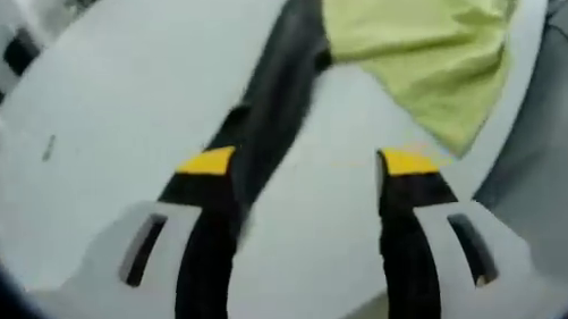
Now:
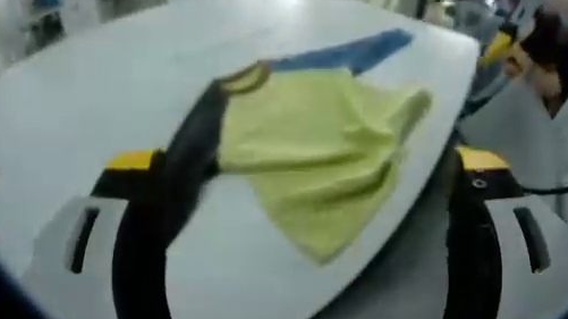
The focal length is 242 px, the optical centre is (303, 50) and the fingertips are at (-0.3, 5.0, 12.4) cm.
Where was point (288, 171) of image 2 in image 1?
[405, 55]
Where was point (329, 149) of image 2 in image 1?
[443, 30]
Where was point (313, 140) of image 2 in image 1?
[423, 23]
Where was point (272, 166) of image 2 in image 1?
[387, 51]
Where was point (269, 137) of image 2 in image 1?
[376, 24]
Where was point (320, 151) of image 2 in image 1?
[434, 32]
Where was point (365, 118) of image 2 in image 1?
[472, 0]
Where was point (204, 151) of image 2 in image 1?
[311, 44]
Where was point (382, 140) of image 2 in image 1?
[492, 21]
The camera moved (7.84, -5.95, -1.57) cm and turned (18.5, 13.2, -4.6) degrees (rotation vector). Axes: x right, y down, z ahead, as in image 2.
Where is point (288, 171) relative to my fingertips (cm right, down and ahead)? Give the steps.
In image 1: (405, 55)
Lens distortion: too large to triangulate
Depth by eye ≈ 29.4 cm
Right of the camera ≈ -2.0 cm
Down from the camera ≈ 16.3 cm
From the fingertips = (right, down, depth) - fingertips = (-2.0, 16.3, 29.4) - (-0.3, 5.0, 12.4) = (-1.7, 11.3, 17.0) cm
Is that point where the fingertips would close? no
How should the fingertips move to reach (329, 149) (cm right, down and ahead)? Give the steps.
In image 1: (443, 30)
Lens distortion: too large to triangulate
Depth by eye ≈ 33.1 cm
Right of the camera ≈ 3.7 cm
Down from the camera ≈ 14.5 cm
From the fingertips = (right, down, depth) - fingertips = (3.7, 14.5, 33.1) - (-0.3, 5.0, 12.4) = (4.0, 9.5, 20.7) cm
Is that point where the fingertips would close? no
